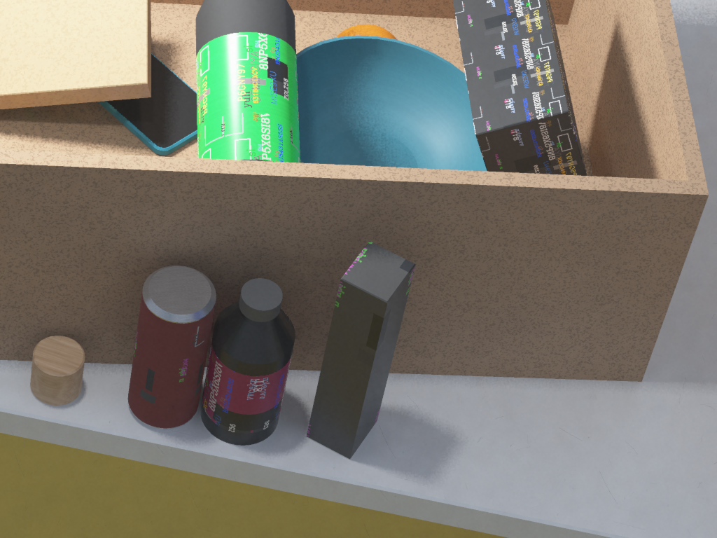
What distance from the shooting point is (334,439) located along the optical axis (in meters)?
2.10

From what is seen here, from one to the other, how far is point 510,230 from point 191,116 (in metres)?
0.36

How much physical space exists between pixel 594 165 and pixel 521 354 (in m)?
0.23

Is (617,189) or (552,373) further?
(552,373)

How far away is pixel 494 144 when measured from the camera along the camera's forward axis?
6.850 ft

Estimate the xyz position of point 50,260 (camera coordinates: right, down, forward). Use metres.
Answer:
(-0.223, -0.006, 2.038)

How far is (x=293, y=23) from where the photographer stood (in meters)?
2.15

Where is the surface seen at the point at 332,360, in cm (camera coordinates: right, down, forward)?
(-1.9, 6.6, 204.2)

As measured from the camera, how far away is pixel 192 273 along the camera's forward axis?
6.656 ft

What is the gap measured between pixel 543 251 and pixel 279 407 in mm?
227

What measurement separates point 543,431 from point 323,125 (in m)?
0.30

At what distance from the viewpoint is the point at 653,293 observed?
2.12 metres

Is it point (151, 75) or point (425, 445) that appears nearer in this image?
point (425, 445)

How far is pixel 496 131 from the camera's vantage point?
2080 mm

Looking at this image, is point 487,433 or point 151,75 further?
point 151,75

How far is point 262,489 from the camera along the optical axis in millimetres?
3212

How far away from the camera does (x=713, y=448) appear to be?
216.7 cm
